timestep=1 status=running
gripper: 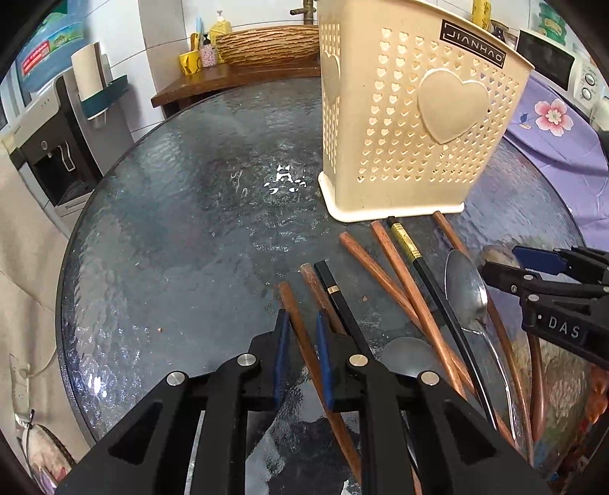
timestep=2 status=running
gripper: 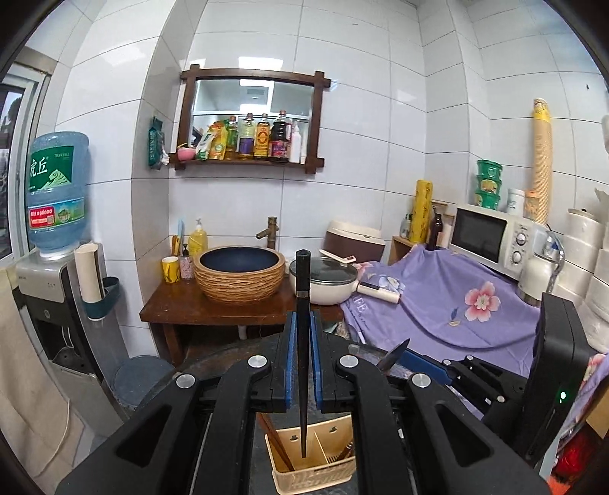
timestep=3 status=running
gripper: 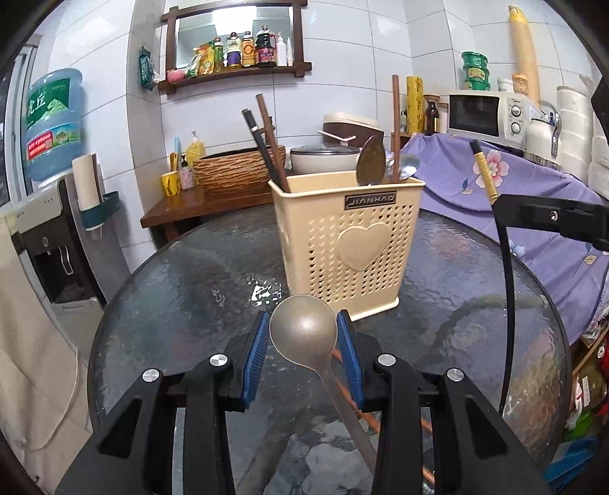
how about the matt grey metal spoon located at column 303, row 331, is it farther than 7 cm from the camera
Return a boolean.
True
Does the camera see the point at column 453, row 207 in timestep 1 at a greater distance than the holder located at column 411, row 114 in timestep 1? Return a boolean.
True
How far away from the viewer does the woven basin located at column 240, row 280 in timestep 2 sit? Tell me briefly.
Around 78 cm.
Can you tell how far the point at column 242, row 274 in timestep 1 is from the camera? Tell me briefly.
Somewhere near 15 cm.
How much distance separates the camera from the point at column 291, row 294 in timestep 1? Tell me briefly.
About 14 cm from the camera.
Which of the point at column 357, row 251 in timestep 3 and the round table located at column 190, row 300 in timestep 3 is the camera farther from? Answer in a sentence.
The round table located at column 190, row 300 in timestep 3 is further away.
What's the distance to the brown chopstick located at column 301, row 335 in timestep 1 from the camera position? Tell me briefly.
12 cm or so.
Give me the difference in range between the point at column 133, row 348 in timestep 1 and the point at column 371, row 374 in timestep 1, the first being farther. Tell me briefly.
Estimated 5 cm.
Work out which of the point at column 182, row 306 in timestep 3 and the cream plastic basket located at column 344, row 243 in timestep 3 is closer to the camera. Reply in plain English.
Going with the cream plastic basket located at column 344, row 243 in timestep 3.
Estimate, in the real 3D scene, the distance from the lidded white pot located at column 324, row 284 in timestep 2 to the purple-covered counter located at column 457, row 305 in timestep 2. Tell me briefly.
I'd say 57 cm.
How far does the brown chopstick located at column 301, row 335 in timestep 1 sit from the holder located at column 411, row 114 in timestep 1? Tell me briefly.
It's about 14 cm.
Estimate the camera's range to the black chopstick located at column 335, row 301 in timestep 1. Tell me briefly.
Roughly 13 cm.
